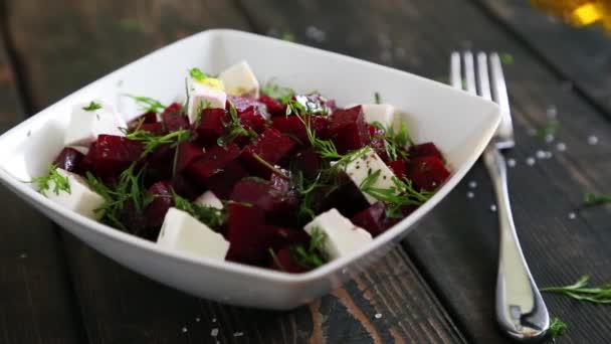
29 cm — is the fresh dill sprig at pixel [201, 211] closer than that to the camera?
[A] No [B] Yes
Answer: A
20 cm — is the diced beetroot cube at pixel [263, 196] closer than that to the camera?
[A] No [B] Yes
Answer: A
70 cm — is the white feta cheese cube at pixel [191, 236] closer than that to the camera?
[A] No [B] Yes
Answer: B
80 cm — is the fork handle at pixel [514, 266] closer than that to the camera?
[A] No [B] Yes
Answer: B
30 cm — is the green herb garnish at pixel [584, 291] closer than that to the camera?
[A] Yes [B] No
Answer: B
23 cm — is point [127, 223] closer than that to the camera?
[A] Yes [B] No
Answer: B
